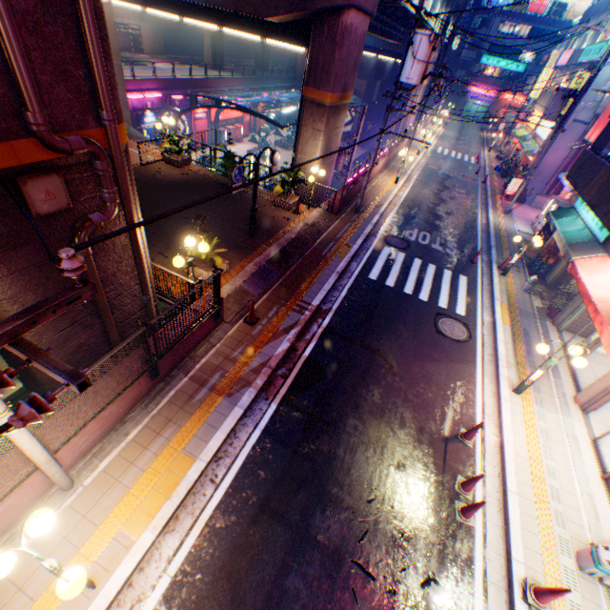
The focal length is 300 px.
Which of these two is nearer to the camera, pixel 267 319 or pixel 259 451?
pixel 259 451

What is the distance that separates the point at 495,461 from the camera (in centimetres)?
770

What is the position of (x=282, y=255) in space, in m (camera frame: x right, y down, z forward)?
(-0.90, -1.97, 12.27)

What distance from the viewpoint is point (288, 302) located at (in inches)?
412

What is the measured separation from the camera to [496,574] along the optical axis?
5.96 meters

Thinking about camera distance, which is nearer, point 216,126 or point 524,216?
point 524,216

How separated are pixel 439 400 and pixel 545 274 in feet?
35.5

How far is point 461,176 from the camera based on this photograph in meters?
27.8

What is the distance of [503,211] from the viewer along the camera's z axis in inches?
866

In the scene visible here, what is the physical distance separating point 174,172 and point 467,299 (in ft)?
51.9

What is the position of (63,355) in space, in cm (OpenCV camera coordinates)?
(-507, 105, 639)

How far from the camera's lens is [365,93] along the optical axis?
4875 cm

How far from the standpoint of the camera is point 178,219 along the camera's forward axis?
12.9 m

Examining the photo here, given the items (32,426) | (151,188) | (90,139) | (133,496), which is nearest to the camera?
(32,426)

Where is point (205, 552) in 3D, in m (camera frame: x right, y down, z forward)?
(-1.78, 4.42, 5.45)

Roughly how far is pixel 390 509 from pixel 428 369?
4.43m

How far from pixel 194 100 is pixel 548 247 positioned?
1212 inches

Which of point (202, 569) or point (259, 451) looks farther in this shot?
point (259, 451)

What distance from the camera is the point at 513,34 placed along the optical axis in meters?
53.7

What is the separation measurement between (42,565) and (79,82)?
7536 millimetres

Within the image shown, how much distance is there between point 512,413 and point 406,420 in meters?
3.24

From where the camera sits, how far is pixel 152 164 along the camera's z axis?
1636cm

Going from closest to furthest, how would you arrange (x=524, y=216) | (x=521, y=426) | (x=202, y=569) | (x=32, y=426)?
1. (x=32, y=426)
2. (x=202, y=569)
3. (x=521, y=426)
4. (x=524, y=216)
